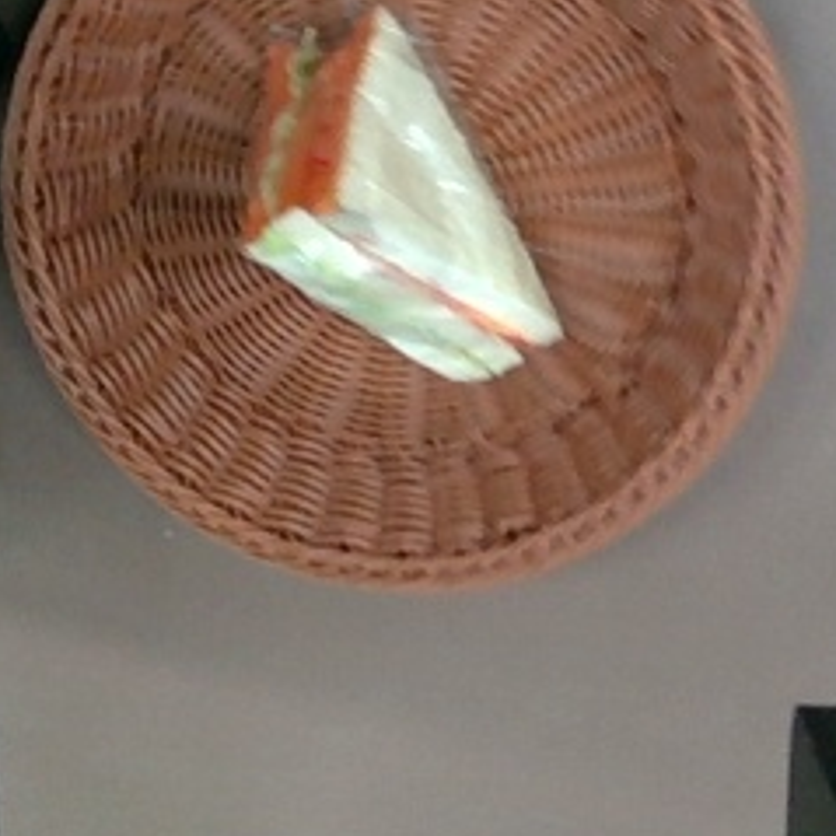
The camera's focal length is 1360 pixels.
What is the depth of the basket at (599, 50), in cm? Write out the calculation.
Actual span ≈ 28.8 cm
Opposite edges: (5, 194), (799, 194)
Span in pixels = 799 - 5 = 794 px
Distance from the camera = focal length * actual span / span in pixels = 1360 * 28.8 / 794 = 49.3 cm
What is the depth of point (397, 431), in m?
0.557
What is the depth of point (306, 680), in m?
0.607
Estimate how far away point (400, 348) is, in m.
0.497
